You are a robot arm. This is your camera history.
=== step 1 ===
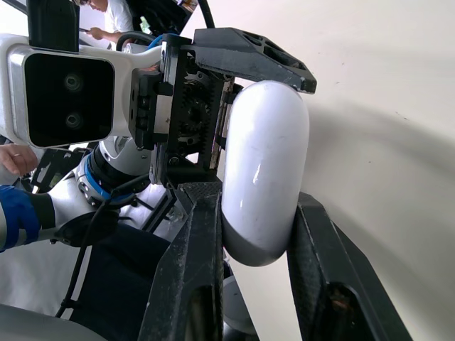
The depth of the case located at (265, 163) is 2.6 inches.
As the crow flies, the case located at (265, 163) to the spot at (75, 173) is 11.8 inches.
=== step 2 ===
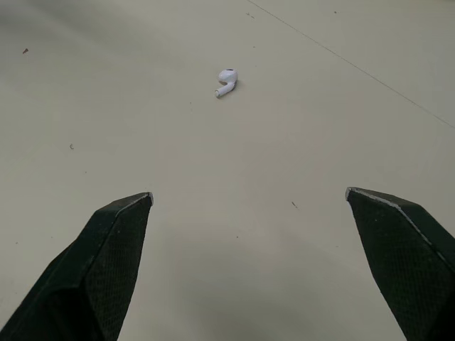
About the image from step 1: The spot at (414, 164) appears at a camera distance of 6.1 inches.
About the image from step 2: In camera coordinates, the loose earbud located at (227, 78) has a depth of 9.4 inches.
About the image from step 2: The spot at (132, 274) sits 3.2 inches from the camera.
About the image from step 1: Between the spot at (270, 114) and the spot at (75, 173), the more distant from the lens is the spot at (75, 173).
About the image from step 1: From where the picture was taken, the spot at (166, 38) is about 5.2 inches away.
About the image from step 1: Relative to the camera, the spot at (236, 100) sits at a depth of 2.9 inches.
